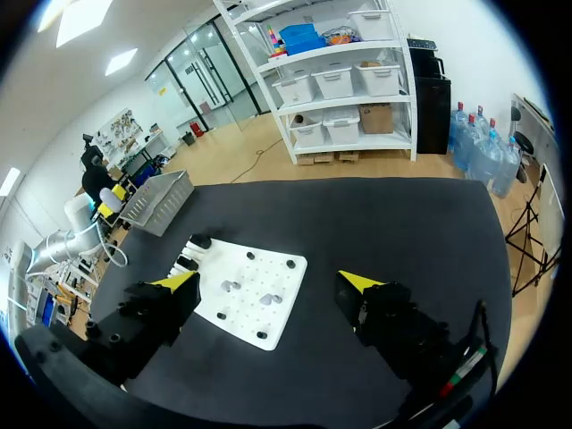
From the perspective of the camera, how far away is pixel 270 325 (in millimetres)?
235

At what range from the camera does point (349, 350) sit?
176mm

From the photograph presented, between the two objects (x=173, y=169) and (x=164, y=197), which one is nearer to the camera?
(x=164, y=197)

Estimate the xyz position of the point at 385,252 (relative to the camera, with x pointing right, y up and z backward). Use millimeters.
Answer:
(170, -67, -248)

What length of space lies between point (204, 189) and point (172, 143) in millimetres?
4743

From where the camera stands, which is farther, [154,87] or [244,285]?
[154,87]

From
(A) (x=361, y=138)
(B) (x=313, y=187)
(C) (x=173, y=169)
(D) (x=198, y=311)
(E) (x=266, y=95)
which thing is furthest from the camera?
(C) (x=173, y=169)

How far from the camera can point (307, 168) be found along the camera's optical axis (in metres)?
1.74

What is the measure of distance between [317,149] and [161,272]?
1560 millimetres

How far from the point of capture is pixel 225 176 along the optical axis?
224.6 cm

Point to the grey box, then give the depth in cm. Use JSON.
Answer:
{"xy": [159, 208], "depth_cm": 50.2}

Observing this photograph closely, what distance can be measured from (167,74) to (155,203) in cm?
448.6

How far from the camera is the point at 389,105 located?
46.07 inches

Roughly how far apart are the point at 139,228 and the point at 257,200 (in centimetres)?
52.5

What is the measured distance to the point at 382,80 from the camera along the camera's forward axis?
2.973 feet

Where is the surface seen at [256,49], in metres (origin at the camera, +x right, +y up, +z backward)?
(-0.150, 1.383, -1.207)

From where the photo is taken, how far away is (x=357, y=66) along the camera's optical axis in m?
0.96

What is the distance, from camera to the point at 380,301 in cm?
6.1
